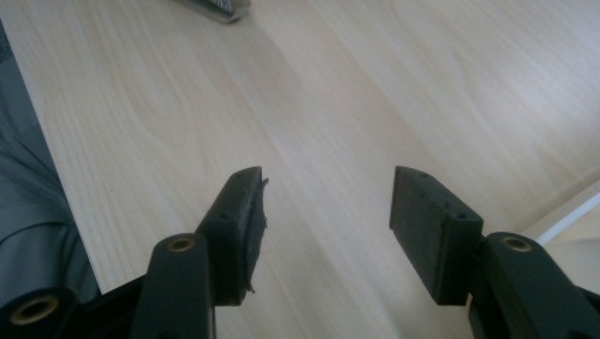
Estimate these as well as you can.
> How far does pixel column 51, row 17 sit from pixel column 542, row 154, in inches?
13.0 in
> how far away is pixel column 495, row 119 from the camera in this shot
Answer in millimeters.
202 mm
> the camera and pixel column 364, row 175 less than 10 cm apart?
Nope
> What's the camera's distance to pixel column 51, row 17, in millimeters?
202 mm
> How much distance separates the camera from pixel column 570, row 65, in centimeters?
22.8 cm
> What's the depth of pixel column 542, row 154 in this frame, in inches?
7.6 in
